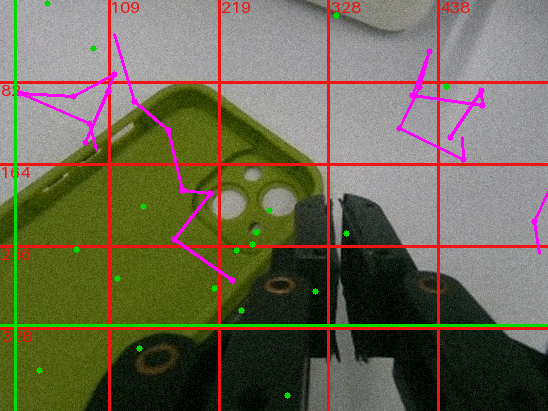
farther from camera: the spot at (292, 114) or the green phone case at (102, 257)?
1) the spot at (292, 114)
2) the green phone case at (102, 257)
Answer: 1
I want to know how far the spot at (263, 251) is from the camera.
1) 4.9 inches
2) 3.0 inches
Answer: 1
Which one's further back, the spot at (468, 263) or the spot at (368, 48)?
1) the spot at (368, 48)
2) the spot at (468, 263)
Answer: 1
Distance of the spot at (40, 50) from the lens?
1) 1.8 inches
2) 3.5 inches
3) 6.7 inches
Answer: 3
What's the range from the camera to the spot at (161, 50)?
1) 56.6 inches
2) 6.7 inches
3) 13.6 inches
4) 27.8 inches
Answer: 2
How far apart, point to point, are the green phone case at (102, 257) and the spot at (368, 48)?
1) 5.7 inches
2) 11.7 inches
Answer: 1
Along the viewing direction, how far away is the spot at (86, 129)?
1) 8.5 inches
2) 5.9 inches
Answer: 2
